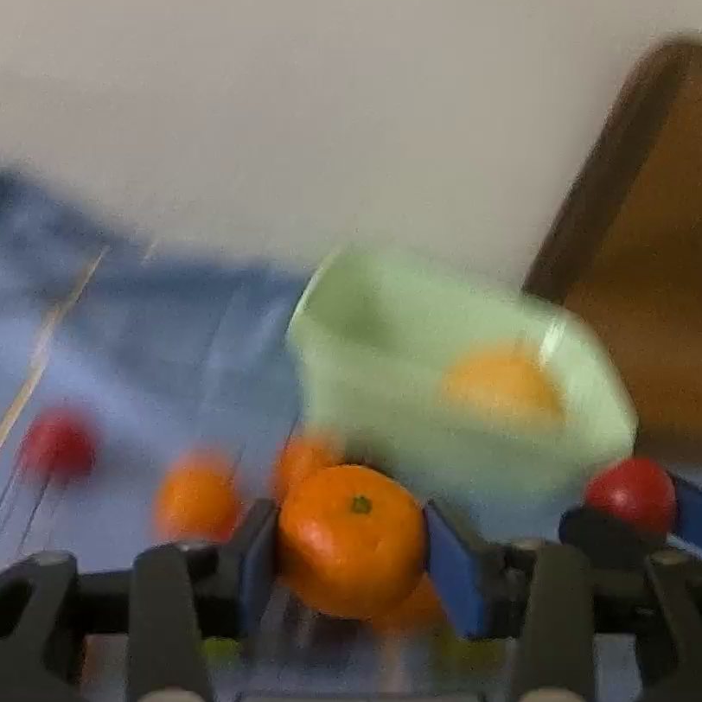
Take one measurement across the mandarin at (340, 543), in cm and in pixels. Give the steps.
True size ~ 3.2 cm
Opposite edges: (280, 543), (426, 543)
Size in the image = 426 - 280 = 146 px
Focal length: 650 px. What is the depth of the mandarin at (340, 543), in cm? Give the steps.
Depth = focal length * true size / size in the image = 650 * 3.2 / 146 = 14.2 cm
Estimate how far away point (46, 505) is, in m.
0.215
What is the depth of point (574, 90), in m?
0.386
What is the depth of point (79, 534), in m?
0.210
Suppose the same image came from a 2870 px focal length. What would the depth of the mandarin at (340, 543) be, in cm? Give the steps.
Depth = focal length * true size / size in the image = 2870 * 3.2 / 146 = 62.9 cm
